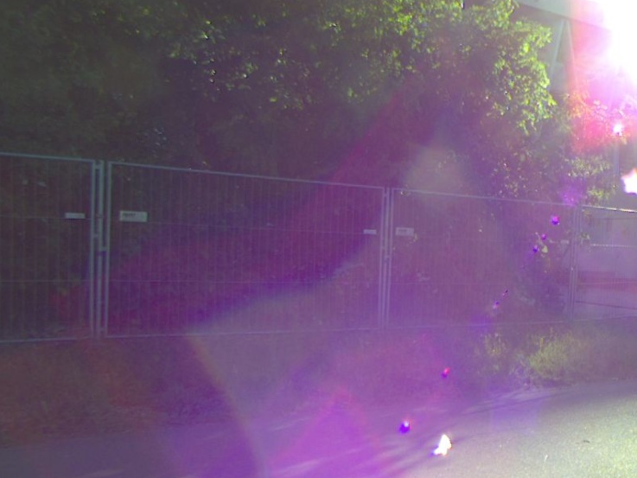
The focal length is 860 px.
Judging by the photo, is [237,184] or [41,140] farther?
[237,184]

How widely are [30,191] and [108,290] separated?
1372mm

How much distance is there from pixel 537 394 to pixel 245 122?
6.28 metres

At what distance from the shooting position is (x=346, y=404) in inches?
278

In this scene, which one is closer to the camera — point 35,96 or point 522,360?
point 522,360

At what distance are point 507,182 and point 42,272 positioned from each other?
6.54 m

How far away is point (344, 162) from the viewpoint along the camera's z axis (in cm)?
1320

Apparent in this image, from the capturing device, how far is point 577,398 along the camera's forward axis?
7209mm

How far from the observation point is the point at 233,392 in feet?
23.6

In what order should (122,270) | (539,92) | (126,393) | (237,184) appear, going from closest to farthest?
(126,393)
(122,270)
(237,184)
(539,92)

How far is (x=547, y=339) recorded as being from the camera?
423 inches

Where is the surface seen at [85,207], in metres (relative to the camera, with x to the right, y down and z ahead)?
(-2.81, -0.36, 11.63)

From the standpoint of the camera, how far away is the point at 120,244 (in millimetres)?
11135

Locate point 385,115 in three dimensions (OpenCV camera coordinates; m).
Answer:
(0.92, -1.57, 11.47)

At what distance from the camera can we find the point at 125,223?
37.1 feet

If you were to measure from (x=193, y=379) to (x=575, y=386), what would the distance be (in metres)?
3.46

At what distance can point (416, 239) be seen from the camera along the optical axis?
13.2 m

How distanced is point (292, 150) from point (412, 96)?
2.26 m

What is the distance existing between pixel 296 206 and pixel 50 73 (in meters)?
3.97

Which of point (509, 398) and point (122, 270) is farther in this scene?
point (122, 270)

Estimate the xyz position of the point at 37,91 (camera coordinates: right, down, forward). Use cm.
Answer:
(-294, -153, 1028)

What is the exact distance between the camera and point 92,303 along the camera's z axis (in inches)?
444

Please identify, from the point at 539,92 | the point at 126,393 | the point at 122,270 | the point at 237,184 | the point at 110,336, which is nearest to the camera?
the point at 126,393
